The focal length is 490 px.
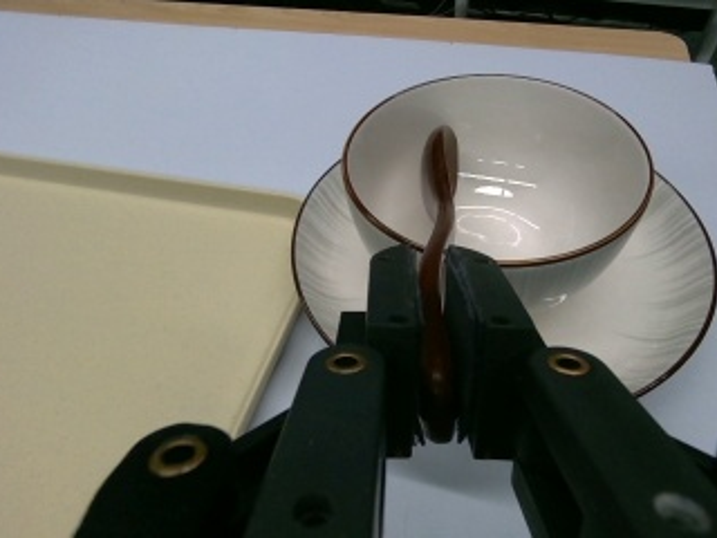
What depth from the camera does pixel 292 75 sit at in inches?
15.15

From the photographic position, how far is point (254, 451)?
68 mm

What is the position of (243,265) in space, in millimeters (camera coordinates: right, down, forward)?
(-59, -2, 254)

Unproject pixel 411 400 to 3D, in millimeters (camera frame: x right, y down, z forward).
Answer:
(9, 22, 81)

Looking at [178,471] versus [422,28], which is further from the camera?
[422,28]

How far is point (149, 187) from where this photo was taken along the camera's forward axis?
0.293 metres

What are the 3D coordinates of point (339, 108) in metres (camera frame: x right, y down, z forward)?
(-0.013, -0.114, 0.349)

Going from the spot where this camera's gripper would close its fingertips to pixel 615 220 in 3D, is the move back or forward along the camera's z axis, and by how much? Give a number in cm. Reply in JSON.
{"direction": "forward", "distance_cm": 6.8}

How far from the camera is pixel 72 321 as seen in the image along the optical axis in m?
0.242

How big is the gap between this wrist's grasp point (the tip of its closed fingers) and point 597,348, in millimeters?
120

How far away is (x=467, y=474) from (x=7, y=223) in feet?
0.948

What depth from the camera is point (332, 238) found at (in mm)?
228

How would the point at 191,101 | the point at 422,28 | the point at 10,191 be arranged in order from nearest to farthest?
1. the point at 10,191
2. the point at 191,101
3. the point at 422,28

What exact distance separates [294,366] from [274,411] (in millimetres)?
21

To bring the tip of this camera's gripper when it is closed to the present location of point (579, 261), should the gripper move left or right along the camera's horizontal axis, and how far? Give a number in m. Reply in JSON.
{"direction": "right", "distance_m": 0.054}

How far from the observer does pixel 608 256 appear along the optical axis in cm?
16.1

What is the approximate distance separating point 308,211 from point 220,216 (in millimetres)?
76

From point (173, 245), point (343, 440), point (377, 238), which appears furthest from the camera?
point (173, 245)

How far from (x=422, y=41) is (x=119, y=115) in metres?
0.245

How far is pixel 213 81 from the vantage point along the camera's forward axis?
387 mm

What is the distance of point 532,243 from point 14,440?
237mm

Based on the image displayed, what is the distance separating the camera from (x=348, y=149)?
0.619ft

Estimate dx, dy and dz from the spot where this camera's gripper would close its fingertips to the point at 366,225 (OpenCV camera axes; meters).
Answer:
(-0.013, -0.021, 0.055)

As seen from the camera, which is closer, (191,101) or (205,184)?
(205,184)

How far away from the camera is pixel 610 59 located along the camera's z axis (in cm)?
36.4

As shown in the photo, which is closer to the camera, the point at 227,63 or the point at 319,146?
the point at 319,146

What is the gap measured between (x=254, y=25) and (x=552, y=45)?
0.931ft
